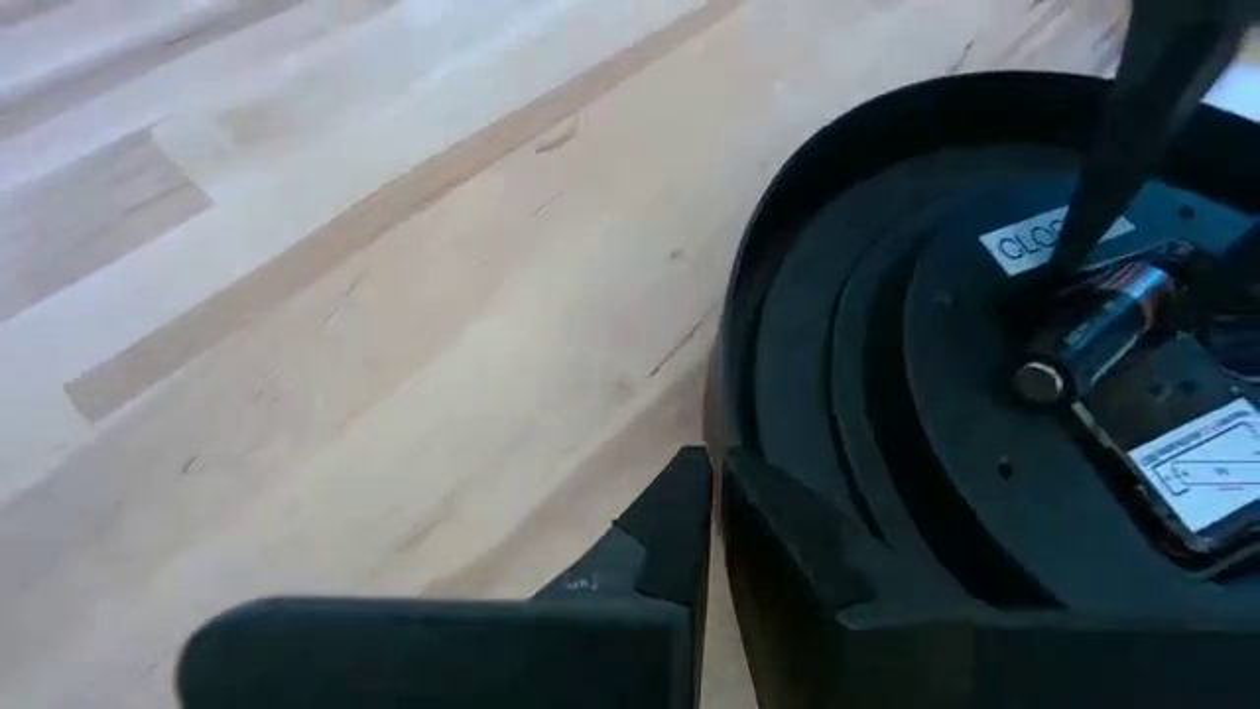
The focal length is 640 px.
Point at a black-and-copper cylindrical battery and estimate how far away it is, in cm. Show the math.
Location: (1091, 335)
Endpoints: (1071, 310), (1118, 360)
Size in the image = √((1118 − 1071)² + (360 − 310)²) = 69 px
Real size ≈ 1.4 cm
Depth = focal length × real size / size in the image = 640 × 1.4 / 69 = 13.0 cm
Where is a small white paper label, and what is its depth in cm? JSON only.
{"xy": [1201, 461], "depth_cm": 13.3}
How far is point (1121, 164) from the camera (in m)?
0.139
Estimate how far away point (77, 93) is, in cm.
20.9
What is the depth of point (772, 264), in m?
0.167
